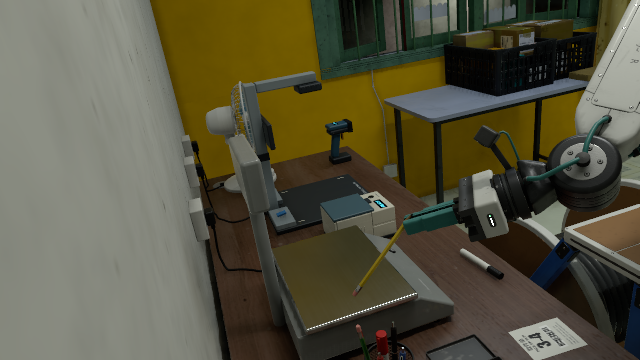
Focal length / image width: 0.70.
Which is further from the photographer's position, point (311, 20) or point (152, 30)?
point (311, 20)

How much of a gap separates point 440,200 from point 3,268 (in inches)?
94.69

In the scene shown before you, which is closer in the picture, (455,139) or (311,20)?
(311,20)

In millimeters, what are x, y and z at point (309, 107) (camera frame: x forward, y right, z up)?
(2641, -62, 426)

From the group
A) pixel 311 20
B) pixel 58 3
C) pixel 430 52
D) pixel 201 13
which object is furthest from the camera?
pixel 430 52

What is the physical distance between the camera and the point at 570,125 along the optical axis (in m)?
3.293

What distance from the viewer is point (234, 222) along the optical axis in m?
1.485

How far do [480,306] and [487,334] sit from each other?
0.084 meters

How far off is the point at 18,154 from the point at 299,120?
2499 millimetres

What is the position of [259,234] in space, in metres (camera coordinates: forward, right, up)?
(0.886, -0.119, -0.107)

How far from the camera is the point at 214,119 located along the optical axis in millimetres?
1650

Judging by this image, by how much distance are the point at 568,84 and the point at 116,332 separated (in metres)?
2.684

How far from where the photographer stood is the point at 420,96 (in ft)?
8.627

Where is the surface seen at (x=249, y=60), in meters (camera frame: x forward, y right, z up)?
(2.449, -0.384, 0.650)

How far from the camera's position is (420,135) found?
9.626 feet

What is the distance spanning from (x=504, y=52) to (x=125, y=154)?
2.295m

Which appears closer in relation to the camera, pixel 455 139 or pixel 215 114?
pixel 215 114

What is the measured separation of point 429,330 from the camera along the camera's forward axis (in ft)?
3.012

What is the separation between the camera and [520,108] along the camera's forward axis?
122.27 inches

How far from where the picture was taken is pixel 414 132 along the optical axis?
2.913 m

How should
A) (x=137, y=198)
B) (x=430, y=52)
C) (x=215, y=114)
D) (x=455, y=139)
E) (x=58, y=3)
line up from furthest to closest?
1. (x=455, y=139)
2. (x=430, y=52)
3. (x=215, y=114)
4. (x=137, y=198)
5. (x=58, y=3)

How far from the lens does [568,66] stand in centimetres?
253.6

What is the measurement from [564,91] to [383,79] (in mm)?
983
